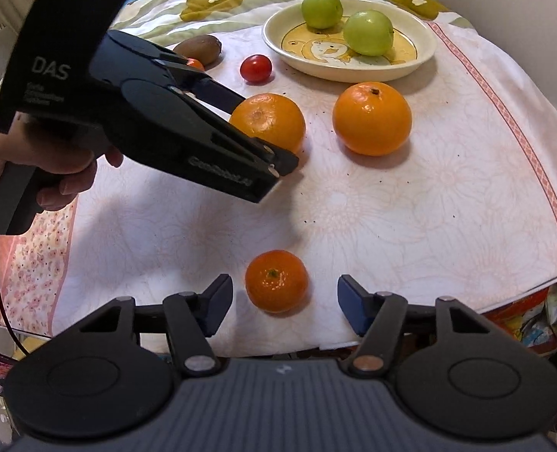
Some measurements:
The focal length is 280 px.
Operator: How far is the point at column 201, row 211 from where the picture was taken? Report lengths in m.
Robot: 0.216 m
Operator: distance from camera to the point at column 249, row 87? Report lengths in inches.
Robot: 10.8 in
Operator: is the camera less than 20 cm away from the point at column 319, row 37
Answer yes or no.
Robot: no
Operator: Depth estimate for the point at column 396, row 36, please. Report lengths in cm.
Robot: 28.1 cm
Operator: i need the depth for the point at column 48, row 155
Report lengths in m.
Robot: 0.104 m
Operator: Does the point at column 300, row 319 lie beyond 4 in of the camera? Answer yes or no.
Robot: yes
